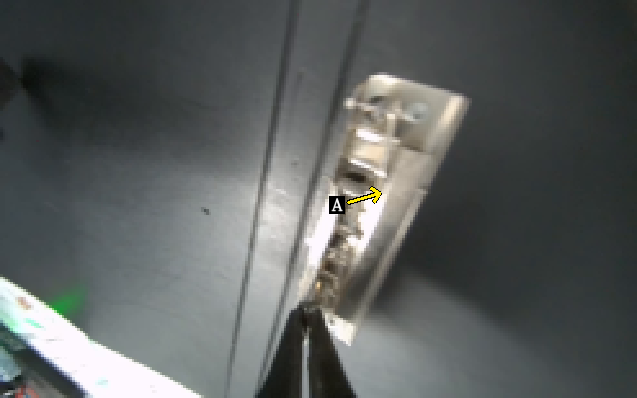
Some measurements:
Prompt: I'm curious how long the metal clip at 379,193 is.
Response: 84 mm

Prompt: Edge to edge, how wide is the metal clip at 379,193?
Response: 32 mm

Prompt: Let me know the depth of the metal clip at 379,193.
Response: 77 mm

